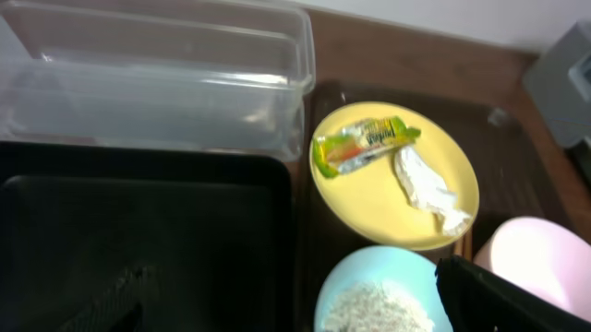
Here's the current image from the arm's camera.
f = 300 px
I need the width of the wrapper. Tell me briefly.
Answer:
Close to 1.9 inches.
Need the farther of the wrapper and the blue bowl from the camera. Answer in a sentence.
Answer:
The farther one is the wrapper.
what is distance between the wrapper located at column 364, row 143 and the blue bowl located at column 379, row 295
Answer in a sentence.
Answer:
It's about 6.3 inches.
